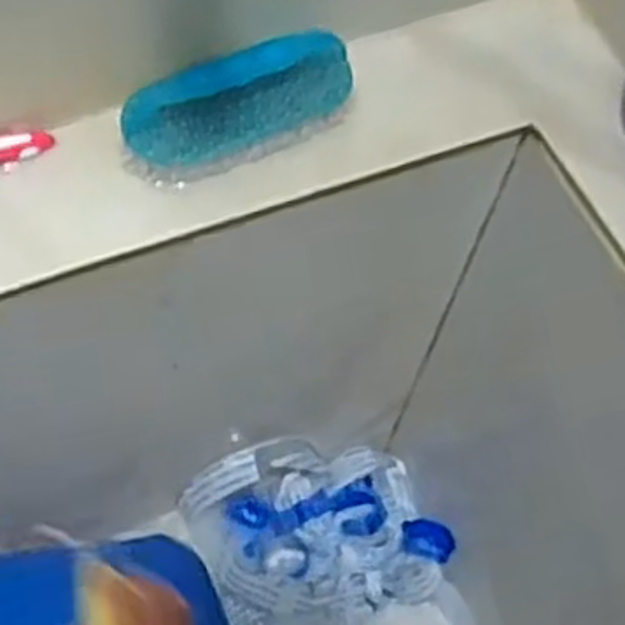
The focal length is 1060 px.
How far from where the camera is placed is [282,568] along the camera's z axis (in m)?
0.889

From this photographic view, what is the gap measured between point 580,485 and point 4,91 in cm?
56.1

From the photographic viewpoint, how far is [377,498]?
2.860ft

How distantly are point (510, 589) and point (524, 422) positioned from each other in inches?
5.63

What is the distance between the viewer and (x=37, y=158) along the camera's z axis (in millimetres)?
543

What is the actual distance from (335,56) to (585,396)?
41.6 centimetres

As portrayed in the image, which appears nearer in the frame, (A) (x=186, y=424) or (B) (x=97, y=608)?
(B) (x=97, y=608)

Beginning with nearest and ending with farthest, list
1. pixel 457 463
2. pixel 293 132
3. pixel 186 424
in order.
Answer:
pixel 293 132 → pixel 186 424 → pixel 457 463

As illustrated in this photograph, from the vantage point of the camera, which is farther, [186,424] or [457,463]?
[457,463]

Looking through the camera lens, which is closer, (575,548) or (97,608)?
(97,608)

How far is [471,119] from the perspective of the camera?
22.75 inches

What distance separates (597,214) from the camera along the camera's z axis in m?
0.565

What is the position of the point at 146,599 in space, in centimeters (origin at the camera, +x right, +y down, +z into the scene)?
(-9.4, 16.1, 58.7)

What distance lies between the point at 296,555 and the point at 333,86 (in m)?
0.456

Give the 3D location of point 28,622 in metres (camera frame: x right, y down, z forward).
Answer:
(-0.147, 0.160, 0.535)

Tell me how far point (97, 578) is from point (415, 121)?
30.4cm

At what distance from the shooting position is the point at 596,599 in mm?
866

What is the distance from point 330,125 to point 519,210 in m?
0.338

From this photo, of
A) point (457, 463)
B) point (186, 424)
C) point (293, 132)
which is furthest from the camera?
point (457, 463)

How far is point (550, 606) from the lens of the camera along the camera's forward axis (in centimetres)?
88.6

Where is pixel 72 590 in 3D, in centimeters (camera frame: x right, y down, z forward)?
(-13.1, 15.2, 56.6)

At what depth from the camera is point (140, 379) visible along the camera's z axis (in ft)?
2.595

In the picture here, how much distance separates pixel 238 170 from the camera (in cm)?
55.8
